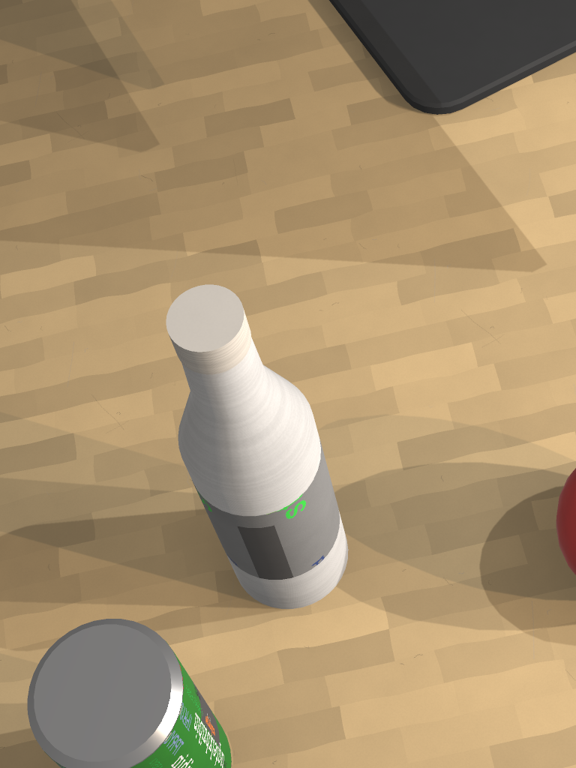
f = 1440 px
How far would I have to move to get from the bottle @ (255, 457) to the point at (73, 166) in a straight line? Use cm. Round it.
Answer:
36 cm.
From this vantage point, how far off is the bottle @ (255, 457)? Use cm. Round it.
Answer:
60 cm.
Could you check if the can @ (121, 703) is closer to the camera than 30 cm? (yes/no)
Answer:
No.
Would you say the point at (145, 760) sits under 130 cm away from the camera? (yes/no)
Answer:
Yes.
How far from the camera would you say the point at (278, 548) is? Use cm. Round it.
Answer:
66 cm.
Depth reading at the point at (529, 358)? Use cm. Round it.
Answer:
78 cm.
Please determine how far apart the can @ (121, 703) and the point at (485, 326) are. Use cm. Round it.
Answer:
32 cm.
